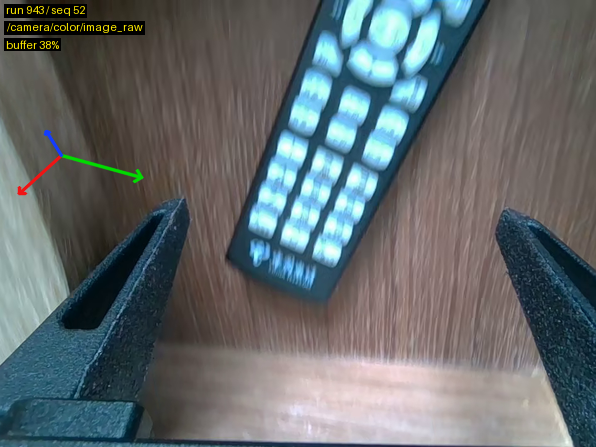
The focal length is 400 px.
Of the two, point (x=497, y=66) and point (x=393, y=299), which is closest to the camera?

Point (x=497, y=66).

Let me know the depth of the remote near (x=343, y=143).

Around 15.8 centimetres.

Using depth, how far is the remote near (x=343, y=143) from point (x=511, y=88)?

Around 6.7 centimetres.

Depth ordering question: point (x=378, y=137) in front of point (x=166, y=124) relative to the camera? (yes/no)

Yes.

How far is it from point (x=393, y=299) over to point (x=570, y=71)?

Around 12.4 centimetres.

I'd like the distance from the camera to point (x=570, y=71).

Around 14.3 centimetres.

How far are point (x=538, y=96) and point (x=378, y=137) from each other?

Around 6.3 centimetres.

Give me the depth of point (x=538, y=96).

Around 14.9 centimetres.

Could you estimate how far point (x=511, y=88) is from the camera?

Around 15.0 centimetres.

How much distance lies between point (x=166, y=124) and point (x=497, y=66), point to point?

Around 14.1 centimetres.

